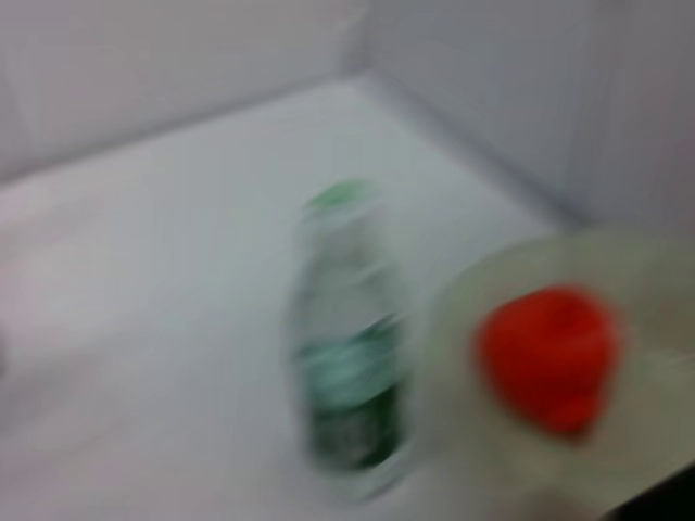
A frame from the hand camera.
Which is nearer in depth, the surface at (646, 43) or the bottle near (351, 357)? bottle near (351, 357)
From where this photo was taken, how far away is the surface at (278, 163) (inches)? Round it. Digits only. 28
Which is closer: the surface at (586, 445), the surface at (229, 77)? surface at (586, 445)
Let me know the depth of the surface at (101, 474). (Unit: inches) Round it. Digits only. 16
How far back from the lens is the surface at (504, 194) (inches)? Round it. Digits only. 24
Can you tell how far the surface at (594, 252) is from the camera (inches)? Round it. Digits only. 18
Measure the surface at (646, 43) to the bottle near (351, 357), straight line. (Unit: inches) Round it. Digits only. 11
